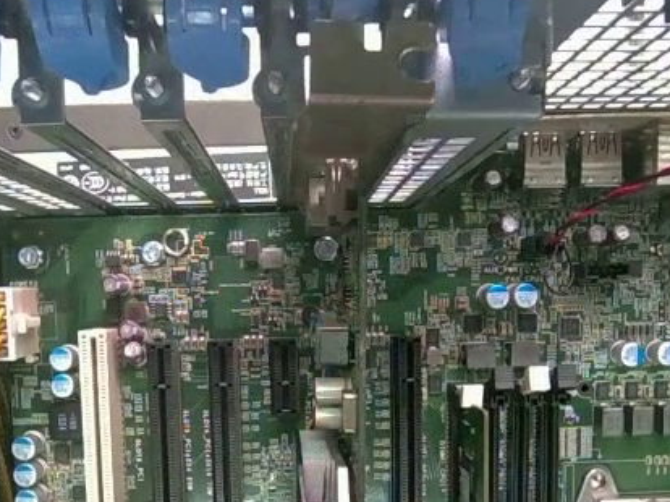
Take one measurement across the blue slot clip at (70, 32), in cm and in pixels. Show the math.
Real size: about 1.3 cm
Opposite edges: (38, 41), (121, 20)
Size in the image = sqrt((121 - 38)^2 + (41 - 20)^2) = 86 px
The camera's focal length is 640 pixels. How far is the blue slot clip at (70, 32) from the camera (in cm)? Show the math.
Distance from the camera = focal length * real size / size in the image = 640 * 1.3 / 86 = 9.7 cm
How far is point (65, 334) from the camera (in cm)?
21.7
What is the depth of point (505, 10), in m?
0.09
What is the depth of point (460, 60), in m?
0.10
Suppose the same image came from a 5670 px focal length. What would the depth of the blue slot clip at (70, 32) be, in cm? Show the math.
Distance from the camera = focal length * real size / size in the image = 5670 * 1.3 / 86 = 85.7 cm
